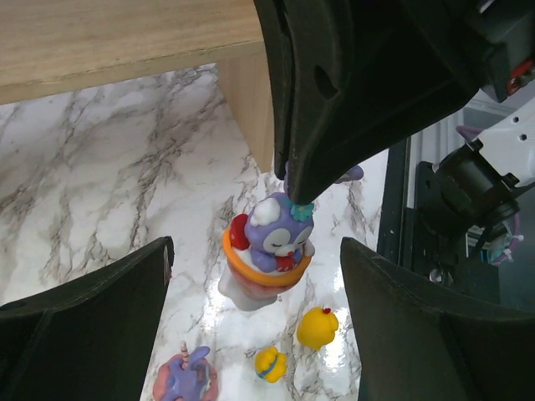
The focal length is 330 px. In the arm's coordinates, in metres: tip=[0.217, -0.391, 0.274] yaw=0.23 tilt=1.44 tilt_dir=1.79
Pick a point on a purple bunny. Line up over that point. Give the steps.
Purple bunny: pixel (279, 225)
Going straight down, the gripper lands at: (254, 262)
Gap right in the image: about 0.012 m
Gap up in the image: about 0.011 m
Image right, in the arm's axes = (cos(yaw), sin(yaw)) = (cos(0.23), sin(0.23)) = (0.974, 0.228)
Image up, in the arm's axes = (-sin(yaw), cos(yaw)) = (-0.228, 0.974)
Move = gap right * image right + gap up * image up = 0.012 * (0.974, 0.228) + 0.011 * (-0.228, 0.974) = (0.009, 0.013) m
New position = tip + move = (0.217, -0.391) + (0.009, 0.013) = (0.226, -0.378) m
Distance to move = sqrt(0.009^2 + 0.013^2) = 0.016 m
Already lined up (within 0.02 m)? 0.016 < 0.02, so yes
